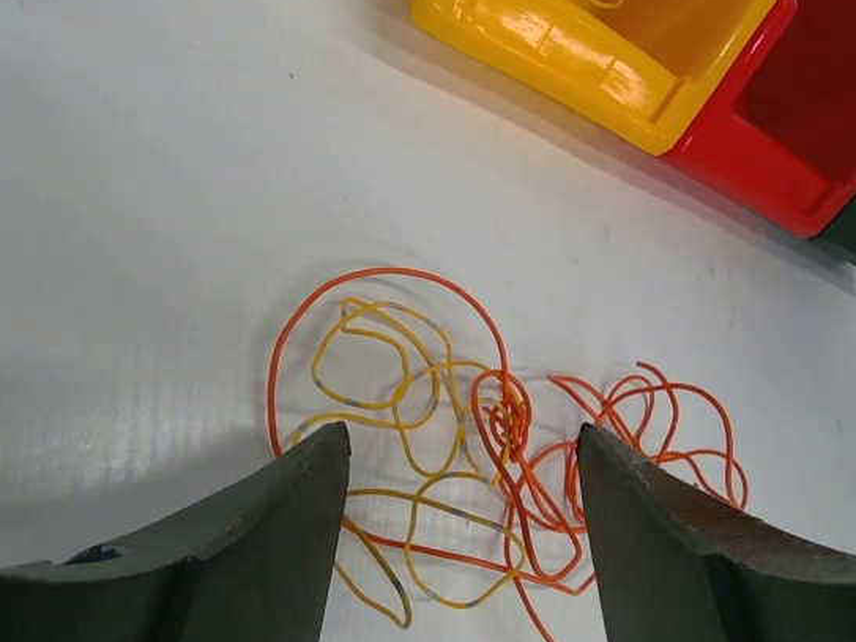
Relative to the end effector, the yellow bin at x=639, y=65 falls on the right.
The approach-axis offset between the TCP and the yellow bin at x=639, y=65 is 0.145 m.
